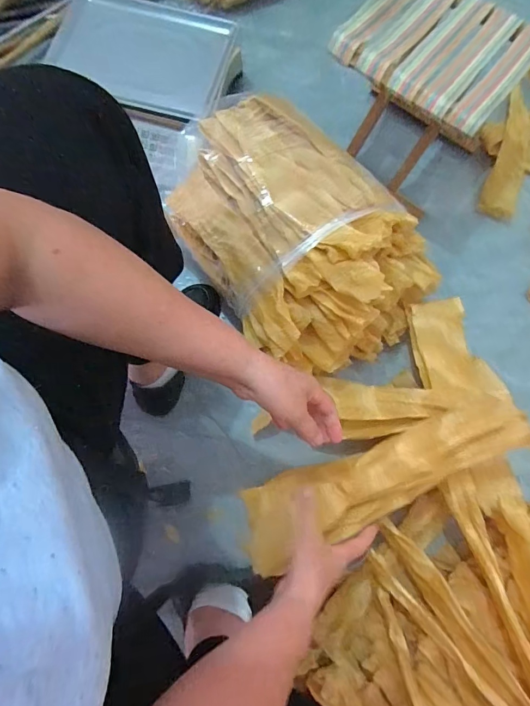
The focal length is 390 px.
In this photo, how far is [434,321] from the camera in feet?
2.160

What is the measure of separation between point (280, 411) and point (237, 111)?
533 mm

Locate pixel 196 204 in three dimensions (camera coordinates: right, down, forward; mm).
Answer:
(-108, -233, 609)

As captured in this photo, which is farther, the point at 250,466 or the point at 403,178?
the point at 403,178

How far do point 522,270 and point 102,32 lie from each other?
1013mm

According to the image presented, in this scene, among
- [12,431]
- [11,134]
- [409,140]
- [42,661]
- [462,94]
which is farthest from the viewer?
[11,134]

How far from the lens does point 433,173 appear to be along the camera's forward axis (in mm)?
840

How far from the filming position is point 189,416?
0.705 meters

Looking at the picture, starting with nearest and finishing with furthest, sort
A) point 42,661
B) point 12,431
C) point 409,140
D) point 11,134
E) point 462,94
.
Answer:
point 42,661
point 12,431
point 462,94
point 409,140
point 11,134

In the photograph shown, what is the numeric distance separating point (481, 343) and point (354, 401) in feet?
1.139

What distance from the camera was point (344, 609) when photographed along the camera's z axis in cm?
59.3

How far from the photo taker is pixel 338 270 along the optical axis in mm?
532

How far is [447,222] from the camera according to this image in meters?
0.799

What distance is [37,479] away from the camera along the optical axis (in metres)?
0.210

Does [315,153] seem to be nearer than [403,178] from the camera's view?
Yes

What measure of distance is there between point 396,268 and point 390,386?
202mm

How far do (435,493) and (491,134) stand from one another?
72.0 cm

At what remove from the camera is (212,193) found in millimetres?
604

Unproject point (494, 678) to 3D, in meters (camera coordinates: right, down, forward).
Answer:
(0.266, 0.378, 0.455)

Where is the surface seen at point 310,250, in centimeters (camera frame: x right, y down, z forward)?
(6.4, -14.4, 54.7)

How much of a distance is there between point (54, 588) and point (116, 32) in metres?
1.045

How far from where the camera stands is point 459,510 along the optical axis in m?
0.545

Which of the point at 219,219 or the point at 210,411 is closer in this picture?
the point at 219,219
